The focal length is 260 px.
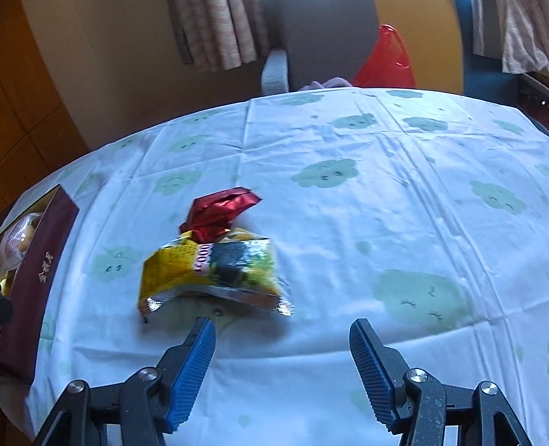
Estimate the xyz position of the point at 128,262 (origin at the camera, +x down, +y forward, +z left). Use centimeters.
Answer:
(3.5, 22.6, 14.2)

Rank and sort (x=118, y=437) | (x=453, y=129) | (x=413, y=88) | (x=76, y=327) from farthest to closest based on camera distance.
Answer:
(x=413, y=88) > (x=453, y=129) > (x=76, y=327) > (x=118, y=437)

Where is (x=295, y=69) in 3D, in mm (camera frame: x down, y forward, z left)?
(-609, 911, -79)

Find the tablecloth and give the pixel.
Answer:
(412, 211)

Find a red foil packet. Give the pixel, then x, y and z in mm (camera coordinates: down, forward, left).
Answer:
[220,211], at (-10, 217, 45)

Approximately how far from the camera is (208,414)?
12.1cm

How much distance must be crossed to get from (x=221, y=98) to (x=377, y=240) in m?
1.36

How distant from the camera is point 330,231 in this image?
0.672 ft

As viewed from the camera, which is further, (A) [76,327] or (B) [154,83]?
(B) [154,83]

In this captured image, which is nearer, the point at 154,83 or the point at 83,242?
the point at 83,242

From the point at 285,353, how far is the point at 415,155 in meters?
0.24

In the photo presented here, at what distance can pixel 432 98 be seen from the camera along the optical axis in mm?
367

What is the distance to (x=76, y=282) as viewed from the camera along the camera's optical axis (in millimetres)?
216

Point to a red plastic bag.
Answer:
[386,62]

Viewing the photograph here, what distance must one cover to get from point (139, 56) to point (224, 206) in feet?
4.80

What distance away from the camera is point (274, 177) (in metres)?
0.27

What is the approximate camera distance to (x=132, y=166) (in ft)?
1.21

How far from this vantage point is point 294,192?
0.812 feet

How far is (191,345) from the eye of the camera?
0.277 ft

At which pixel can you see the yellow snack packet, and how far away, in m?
(207, 269), 0.159 m

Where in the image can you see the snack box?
(40,280)

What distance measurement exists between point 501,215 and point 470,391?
205 mm
